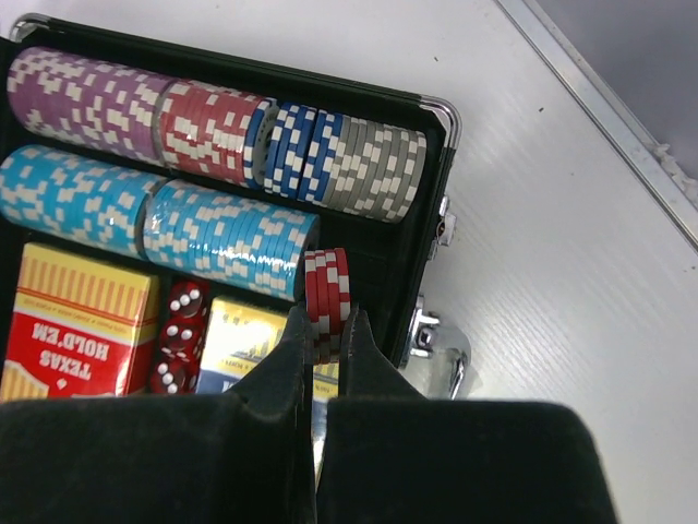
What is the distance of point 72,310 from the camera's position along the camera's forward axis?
20.1 centimetres

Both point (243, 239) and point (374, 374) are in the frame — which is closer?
point (374, 374)

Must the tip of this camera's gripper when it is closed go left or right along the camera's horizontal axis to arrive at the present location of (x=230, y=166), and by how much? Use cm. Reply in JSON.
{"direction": "left", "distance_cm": 4.4}

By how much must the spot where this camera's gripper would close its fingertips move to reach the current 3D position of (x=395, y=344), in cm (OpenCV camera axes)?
(2.4, 1.4, 3.2)

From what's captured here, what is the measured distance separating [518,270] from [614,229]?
0.157 ft

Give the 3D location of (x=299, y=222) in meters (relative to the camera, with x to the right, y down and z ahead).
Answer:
(-0.022, -0.017, 0.178)

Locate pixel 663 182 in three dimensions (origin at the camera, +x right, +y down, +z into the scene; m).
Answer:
(0.156, -0.041, 0.211)

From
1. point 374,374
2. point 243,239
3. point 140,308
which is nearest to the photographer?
point 374,374

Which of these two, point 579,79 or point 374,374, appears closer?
point 374,374

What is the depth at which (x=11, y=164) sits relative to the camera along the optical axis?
0.185 metres

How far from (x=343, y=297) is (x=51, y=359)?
161 millimetres

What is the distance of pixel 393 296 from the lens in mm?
178

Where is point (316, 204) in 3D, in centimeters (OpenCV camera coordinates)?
(-1.6, -2.7, 19.2)

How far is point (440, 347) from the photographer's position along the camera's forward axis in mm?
191

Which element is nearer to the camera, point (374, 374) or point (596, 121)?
point (374, 374)

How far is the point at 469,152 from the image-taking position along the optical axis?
8.10 inches

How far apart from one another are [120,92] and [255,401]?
6.24 inches

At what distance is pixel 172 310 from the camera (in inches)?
7.93

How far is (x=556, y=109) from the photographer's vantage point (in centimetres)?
20.0

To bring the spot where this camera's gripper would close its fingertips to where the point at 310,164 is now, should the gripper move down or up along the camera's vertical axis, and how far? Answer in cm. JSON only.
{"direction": "up", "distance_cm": 5.9}

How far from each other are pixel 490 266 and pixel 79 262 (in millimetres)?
196

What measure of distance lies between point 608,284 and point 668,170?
2.79 inches

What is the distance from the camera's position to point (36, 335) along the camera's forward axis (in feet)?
0.672

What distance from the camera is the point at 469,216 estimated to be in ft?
0.682

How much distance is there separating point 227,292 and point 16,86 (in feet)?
0.404

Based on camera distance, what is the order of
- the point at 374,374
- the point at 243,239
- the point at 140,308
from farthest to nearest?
the point at 140,308
the point at 243,239
the point at 374,374

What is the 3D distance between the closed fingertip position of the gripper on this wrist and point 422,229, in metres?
0.055
